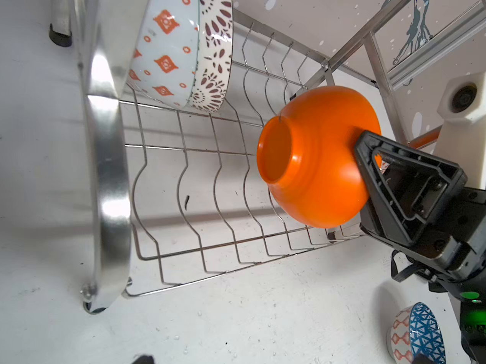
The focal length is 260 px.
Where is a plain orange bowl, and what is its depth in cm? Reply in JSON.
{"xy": [316, 161], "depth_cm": 17.9}
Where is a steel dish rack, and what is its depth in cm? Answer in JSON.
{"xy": [104, 153], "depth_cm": 9.7}
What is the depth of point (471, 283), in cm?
23.0
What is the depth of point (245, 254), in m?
0.302
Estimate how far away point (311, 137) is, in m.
0.179
